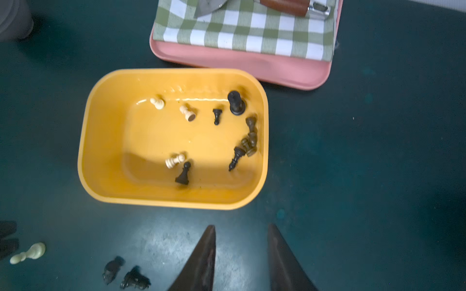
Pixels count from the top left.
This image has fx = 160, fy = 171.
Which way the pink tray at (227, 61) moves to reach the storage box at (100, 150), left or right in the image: left.
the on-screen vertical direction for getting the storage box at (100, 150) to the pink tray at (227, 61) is up
